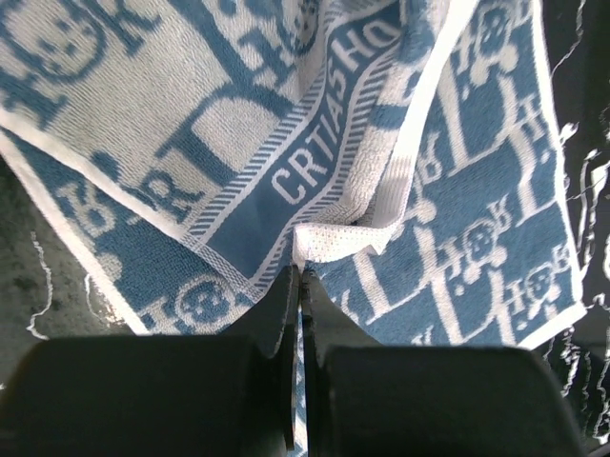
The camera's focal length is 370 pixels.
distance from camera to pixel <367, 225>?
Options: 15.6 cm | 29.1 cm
15.6 cm
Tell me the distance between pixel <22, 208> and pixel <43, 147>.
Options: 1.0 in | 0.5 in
1.0 in
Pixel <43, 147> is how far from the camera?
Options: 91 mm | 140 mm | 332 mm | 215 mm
140 mm
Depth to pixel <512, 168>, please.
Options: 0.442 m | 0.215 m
0.215 m
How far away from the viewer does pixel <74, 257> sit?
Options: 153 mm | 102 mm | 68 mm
153 mm
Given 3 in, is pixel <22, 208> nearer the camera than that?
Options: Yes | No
No
